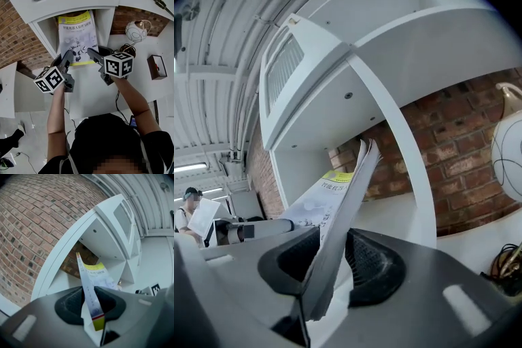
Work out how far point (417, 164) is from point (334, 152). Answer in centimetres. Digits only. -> 44.5
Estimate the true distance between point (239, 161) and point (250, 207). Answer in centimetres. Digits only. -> 161.6
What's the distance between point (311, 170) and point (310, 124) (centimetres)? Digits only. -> 16.0
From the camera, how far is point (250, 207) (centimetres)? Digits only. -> 137.4
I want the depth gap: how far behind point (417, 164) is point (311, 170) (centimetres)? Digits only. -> 23.2
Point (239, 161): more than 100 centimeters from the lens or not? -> yes
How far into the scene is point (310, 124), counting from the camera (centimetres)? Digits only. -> 19.4
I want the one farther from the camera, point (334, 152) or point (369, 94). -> point (334, 152)
